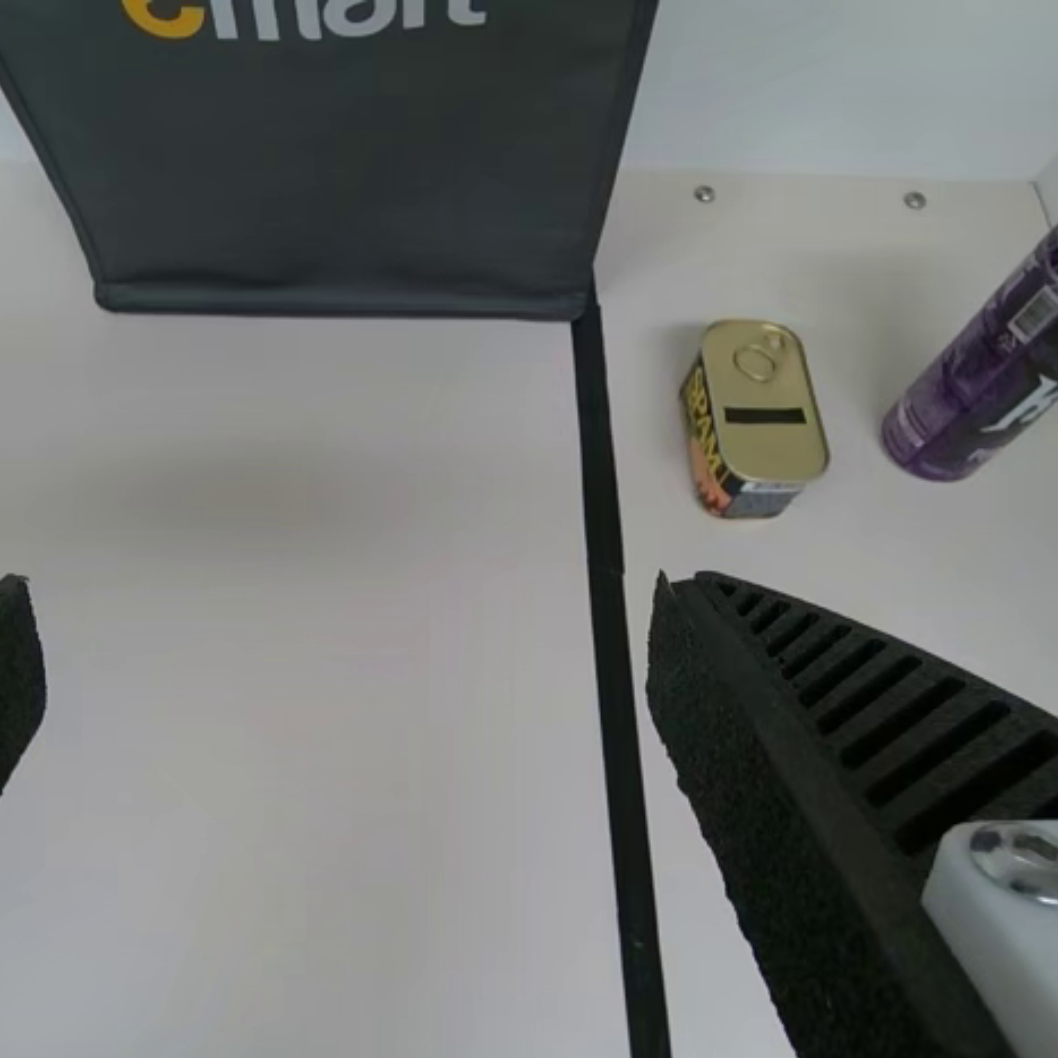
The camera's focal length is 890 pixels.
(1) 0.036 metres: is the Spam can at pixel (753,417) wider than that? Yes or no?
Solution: Yes
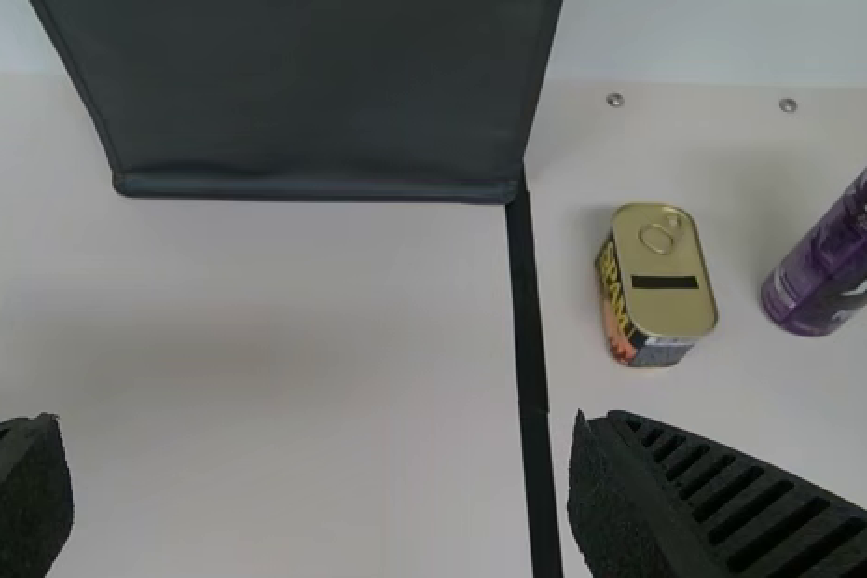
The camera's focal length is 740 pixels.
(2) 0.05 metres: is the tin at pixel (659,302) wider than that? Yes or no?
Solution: Yes
